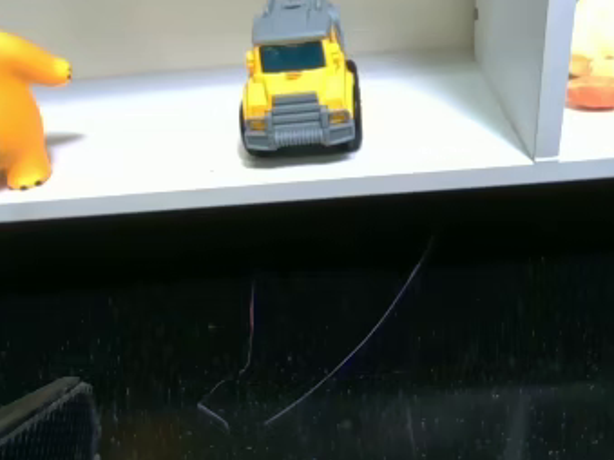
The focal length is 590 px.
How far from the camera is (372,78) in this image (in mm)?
412

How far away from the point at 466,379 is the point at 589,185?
226 millimetres

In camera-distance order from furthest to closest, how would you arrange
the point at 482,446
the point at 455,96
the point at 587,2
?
the point at 455,96
the point at 587,2
the point at 482,446

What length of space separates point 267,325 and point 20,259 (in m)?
0.21

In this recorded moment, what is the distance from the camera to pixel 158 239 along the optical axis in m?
0.45

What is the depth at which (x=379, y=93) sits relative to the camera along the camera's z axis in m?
0.39

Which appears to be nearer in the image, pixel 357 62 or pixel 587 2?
pixel 587 2

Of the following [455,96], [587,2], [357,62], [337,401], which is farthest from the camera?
[357,62]

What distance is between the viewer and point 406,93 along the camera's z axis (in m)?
0.38

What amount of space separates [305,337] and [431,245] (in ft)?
0.39

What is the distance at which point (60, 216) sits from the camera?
32.8cm

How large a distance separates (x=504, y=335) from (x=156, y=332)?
0.20 meters

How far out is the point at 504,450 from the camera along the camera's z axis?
0.26 metres

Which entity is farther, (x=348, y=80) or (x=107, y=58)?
(x=107, y=58)

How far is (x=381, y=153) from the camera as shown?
31.9 cm

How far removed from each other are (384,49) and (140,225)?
0.765 ft

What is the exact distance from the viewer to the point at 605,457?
250mm

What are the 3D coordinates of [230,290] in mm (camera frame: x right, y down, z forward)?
(-49, 40, 386)

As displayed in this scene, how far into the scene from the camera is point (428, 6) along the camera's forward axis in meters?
0.43

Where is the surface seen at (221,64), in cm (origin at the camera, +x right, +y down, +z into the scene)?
(-6.6, -13.0, 46.8)

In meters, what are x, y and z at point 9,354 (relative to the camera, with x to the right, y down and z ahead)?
(-0.178, 0.075, 0.361)

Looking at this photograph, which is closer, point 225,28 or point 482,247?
point 482,247

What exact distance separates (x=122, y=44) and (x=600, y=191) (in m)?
0.38
